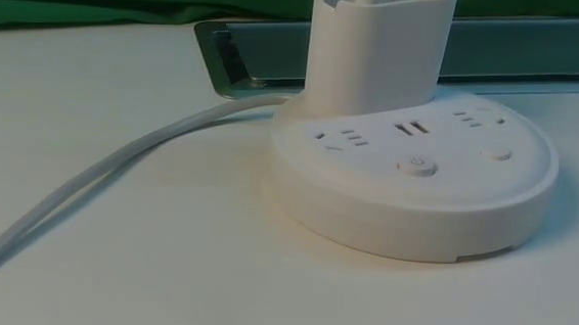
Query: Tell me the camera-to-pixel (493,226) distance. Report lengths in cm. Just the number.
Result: 41.1
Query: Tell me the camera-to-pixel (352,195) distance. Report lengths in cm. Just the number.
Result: 40.5
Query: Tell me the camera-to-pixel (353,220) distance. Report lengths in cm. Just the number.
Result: 40.8
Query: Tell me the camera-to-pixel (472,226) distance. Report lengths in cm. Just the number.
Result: 40.7
